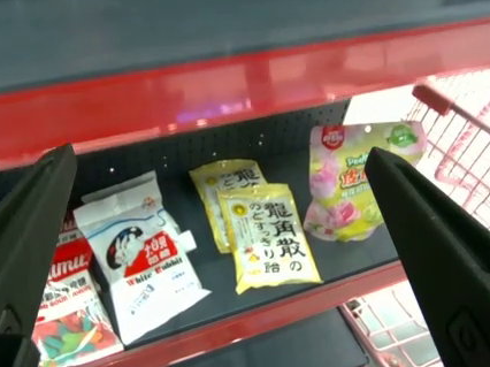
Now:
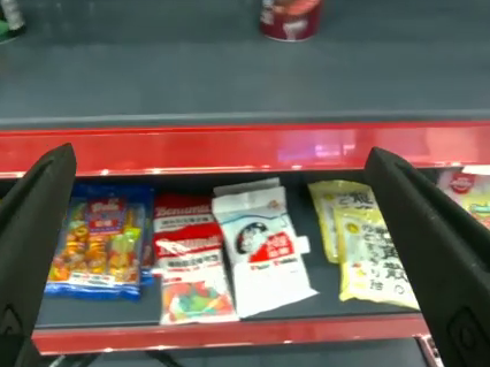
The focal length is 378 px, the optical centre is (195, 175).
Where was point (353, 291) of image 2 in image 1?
[249, 280]
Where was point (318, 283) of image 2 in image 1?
[210, 281]
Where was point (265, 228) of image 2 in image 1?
[140, 232]
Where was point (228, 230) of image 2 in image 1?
[97, 244]
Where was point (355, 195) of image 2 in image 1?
[240, 172]
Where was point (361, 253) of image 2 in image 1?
[252, 236]
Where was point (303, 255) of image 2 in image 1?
[188, 254]
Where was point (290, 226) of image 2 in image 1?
[170, 222]
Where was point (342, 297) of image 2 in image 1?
[238, 290]
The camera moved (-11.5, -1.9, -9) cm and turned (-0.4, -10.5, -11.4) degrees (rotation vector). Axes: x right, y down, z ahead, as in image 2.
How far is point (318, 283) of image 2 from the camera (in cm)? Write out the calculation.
Same point in image 1: (210, 281)
Lens distortion: small
Corrected for the turn = (210, 281) rotated by (0.4, 10.5, 11.4) degrees = (258, 288)
Disparity in x = 258 - 318 = -60 px
Pixels from centre = 258 - 195 = 63 px
Depth = (focal length * move right - pixels from centre * move ahead) / disparity = (378 * (-11.5) - 63 * (-9)) / (-60) = (-4347 - (-567)) / (-60) = -3780 / (-60) = 63.0 cm
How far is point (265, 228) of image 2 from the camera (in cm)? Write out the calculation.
Same point in image 1: (140, 232)
Lens distortion: small
Corrected for the turn = (140, 232) rotated by (0.4, 10.5, 11.4) degrees = (199, 224)
Disparity in x = 199 - 265 = -66 px
Pixels from centre = 199 - 195 = 4 px
Depth = (focal length * move right - pixels from centre * move ahead) / disparity = (378 * (-11.5) - 4 * (-9)) / (-66) = (-4347 - (-36)) / (-66) = -4311 / (-66) = 65.3 cm
